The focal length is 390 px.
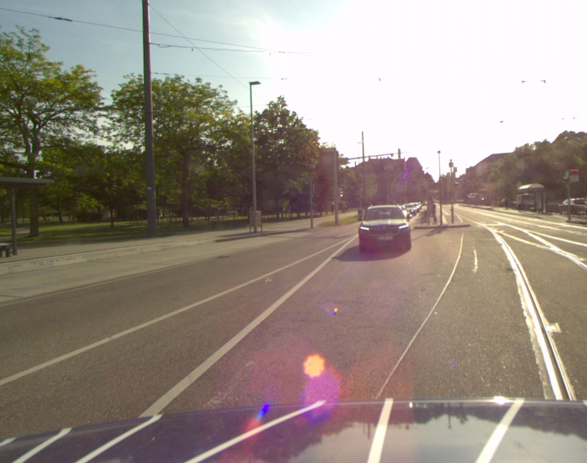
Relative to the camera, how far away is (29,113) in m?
26.5

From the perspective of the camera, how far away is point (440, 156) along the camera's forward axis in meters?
22.3

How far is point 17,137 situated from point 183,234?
36.3ft

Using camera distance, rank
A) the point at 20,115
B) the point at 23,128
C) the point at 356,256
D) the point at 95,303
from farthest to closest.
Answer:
the point at 20,115 > the point at 23,128 > the point at 356,256 > the point at 95,303

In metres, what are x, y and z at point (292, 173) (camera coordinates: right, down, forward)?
(0.29, -5.29, 36.15)

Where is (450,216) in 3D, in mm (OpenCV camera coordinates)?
(13059, -1164, 29816)

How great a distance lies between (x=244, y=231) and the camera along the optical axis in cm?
2710

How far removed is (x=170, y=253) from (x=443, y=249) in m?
10.2

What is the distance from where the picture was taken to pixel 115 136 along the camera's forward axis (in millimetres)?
32717

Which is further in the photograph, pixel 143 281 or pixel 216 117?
pixel 216 117

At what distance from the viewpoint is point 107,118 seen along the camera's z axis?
107 feet

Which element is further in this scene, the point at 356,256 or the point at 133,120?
the point at 133,120

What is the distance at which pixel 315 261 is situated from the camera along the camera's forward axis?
1218cm

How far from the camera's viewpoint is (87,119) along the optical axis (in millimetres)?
27627

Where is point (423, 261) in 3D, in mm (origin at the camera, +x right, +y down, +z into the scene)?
(3534, 841, 9948)

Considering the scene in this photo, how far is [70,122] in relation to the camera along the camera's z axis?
2551 centimetres

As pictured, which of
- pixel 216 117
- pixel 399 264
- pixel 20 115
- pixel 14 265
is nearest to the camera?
pixel 399 264

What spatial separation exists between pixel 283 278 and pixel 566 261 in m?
6.94

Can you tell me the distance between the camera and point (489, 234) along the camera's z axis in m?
15.6

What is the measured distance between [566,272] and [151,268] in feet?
37.1

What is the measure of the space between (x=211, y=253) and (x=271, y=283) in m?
7.28

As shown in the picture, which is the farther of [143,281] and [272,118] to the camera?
[272,118]

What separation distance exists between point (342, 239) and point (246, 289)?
37.2 feet
